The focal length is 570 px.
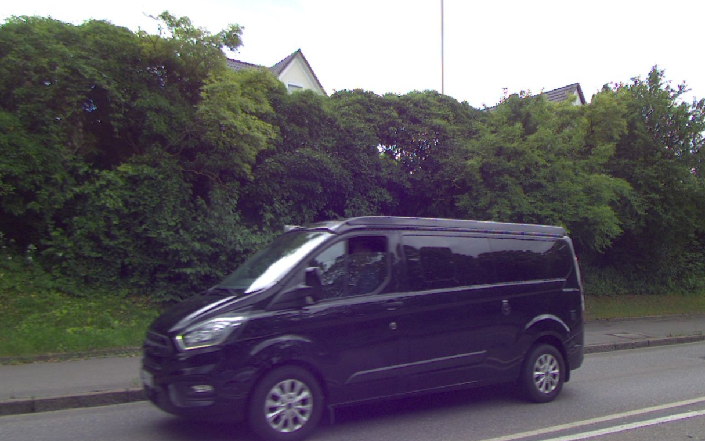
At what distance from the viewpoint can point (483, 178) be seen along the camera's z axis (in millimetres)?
14545

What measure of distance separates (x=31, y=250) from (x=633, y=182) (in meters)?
17.0

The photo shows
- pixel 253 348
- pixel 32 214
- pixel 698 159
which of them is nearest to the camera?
pixel 253 348

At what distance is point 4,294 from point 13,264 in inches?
29.7

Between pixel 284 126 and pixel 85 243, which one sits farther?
pixel 284 126

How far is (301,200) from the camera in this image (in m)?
13.5

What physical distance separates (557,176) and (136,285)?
9.96 m

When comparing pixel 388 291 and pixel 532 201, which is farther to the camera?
pixel 532 201

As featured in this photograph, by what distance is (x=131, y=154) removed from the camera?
11.5 meters

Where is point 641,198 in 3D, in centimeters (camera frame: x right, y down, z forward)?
(906, -66, 1773)

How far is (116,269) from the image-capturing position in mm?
11663

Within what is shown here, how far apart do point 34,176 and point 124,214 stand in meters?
1.64

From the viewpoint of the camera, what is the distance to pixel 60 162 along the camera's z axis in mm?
11152

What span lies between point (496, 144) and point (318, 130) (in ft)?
16.9

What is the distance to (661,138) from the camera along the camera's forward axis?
739 inches

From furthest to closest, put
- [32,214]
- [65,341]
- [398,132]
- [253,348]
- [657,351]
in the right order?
1. [398,132]
2. [32,214]
3. [657,351]
4. [65,341]
5. [253,348]

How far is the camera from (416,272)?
650 centimetres

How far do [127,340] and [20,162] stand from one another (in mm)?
3698

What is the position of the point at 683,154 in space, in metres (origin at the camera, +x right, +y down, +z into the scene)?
(10.82, -2.07, 18.53)

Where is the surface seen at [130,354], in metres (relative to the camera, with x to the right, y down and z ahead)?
(-3.36, 1.95, 8.65)

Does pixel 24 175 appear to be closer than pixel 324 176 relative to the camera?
Yes

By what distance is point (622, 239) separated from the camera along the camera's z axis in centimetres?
1979

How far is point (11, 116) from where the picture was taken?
10.5m
